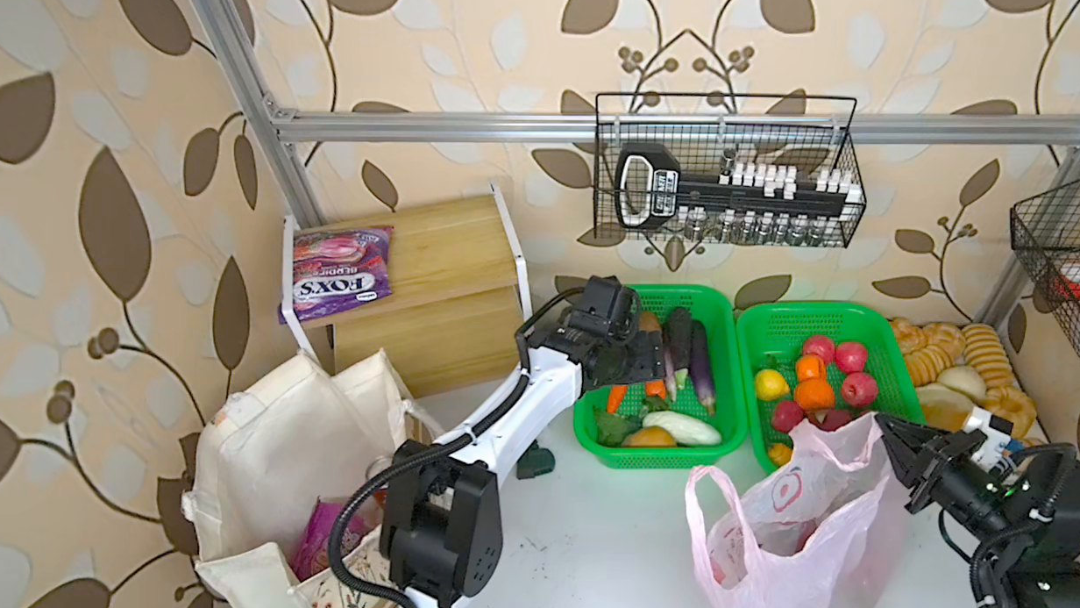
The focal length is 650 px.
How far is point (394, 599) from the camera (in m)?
0.556
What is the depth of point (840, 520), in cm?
70.9
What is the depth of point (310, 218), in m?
1.039
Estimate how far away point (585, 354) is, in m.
0.681
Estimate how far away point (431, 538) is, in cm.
55.4
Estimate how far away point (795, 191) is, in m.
0.827
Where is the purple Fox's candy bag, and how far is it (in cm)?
(337, 268), 81.4 cm
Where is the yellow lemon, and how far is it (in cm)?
(770, 385), 108.0 cm
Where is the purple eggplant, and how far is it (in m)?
(701, 369), 1.126 m
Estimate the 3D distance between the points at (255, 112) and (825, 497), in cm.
94.1
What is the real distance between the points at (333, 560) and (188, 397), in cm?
45.6
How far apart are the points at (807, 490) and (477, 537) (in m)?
0.439
